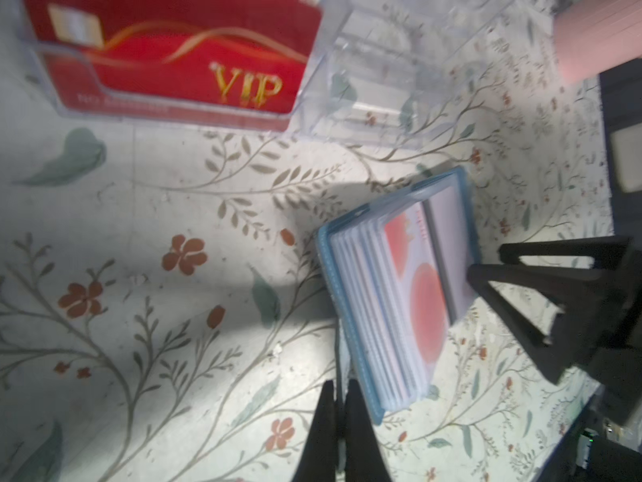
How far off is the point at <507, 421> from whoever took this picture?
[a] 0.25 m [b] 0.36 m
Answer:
a
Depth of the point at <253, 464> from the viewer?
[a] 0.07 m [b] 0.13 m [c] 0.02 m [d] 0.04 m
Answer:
b
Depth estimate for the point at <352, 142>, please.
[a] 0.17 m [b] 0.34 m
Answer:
a
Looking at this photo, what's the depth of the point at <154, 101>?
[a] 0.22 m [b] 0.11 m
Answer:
b
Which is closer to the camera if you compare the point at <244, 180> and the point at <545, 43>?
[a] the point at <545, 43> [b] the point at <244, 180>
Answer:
b
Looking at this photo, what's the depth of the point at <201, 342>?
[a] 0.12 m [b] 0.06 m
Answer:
a
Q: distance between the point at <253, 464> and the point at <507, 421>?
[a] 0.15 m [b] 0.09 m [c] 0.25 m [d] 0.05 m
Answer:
c
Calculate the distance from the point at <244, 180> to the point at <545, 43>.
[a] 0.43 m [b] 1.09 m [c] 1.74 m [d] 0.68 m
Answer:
a
